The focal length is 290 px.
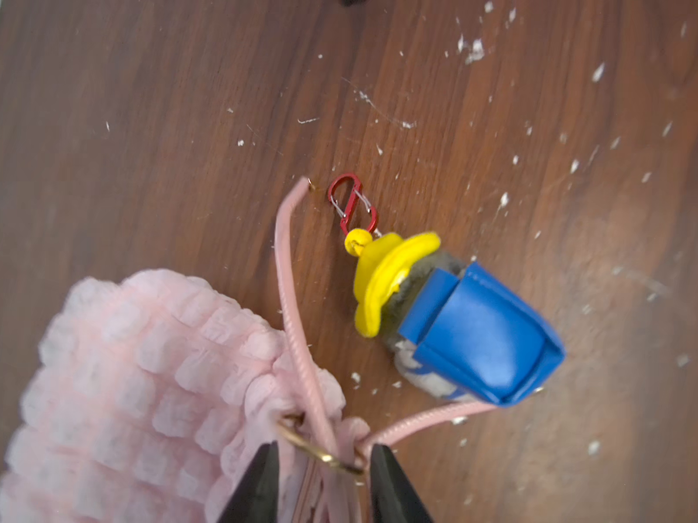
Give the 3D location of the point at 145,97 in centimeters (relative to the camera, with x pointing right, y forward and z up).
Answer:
(-17.5, 24.0, 13.1)

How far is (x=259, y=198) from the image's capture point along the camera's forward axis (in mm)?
200

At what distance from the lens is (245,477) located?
72 millimetres

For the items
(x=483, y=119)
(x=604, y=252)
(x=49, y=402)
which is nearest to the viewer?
(x=49, y=402)

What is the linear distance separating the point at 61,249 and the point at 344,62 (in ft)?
0.897

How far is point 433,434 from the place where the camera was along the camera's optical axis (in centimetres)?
15.5

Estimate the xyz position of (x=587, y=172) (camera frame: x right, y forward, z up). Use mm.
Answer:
(120, 162, 42)

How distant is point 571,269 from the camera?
0.508ft

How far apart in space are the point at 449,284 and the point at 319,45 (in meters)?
0.188

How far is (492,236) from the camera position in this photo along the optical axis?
0.166 metres

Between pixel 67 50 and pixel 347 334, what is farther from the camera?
pixel 67 50

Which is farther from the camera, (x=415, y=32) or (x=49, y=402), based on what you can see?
(x=415, y=32)

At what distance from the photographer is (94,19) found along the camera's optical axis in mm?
271

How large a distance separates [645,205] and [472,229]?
0.076 meters

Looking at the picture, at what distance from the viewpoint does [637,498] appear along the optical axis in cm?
13.6

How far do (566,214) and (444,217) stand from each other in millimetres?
58

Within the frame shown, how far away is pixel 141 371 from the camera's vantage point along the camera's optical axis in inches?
4.80

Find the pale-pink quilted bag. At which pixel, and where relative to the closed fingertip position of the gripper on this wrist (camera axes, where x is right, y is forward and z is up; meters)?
[140, 375], offset (-0.085, 0.029, 0.006)

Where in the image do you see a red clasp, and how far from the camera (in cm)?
(352, 203), 18.3 cm
